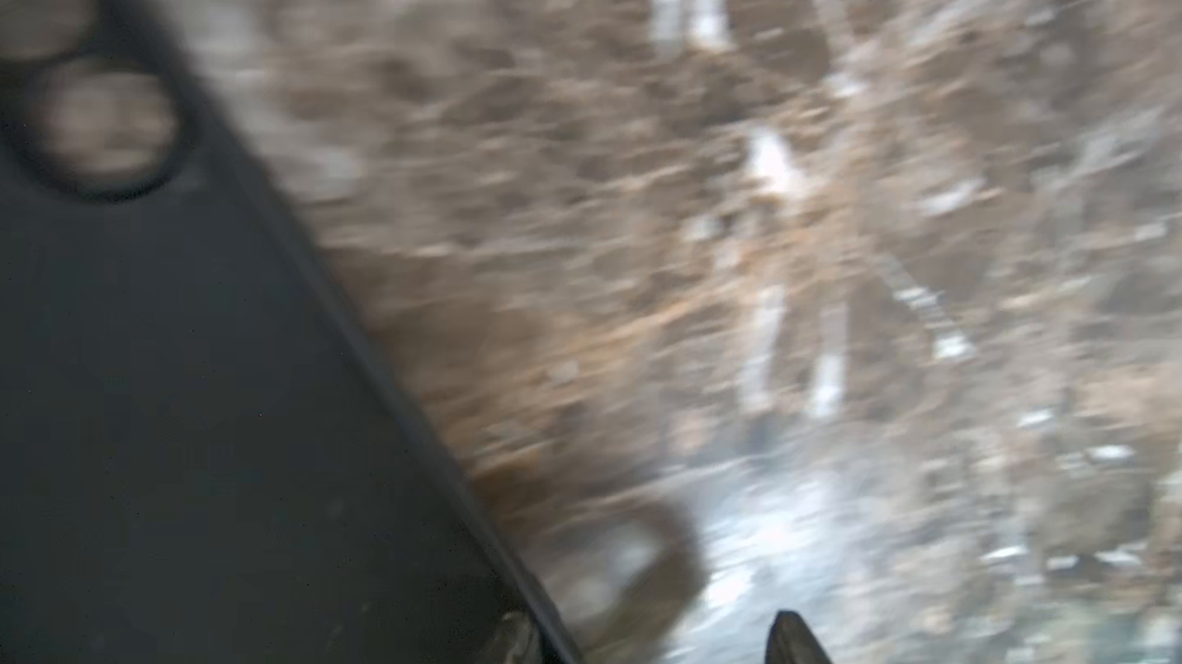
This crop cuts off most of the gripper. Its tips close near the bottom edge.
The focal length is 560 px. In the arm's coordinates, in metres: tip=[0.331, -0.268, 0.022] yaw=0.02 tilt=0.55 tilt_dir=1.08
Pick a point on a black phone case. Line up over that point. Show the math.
Black phone case: pixel (124, 394)
Where the gripper would land: (627, 616)
Error right in the picture ≈ -0.077 m
Error up in the picture ≈ 0.043 m
Picture right, in the arm's axes = (cos(yaw), sin(yaw)) = (cos(0.02), sin(0.02)) = (1.000, 0.020)
Picture up, in the arm's axes = (-sin(yaw), cos(yaw)) = (-0.020, 1.000)
Move = error right × picture right + error up × picture up = -0.077 × (1.000, 0.020) + 0.043 × (-0.020, 1.000) = (-0.078, 0.041) m
Goal = tip + move = (0.331, -0.268) + (-0.078, 0.041) = (0.253, -0.227) m
Length of the move = √((-0.078)² + 0.041²) = 0.088 m
Lined up before the move (within 0.02 m)? 0.088 ≥ 0.02, so no
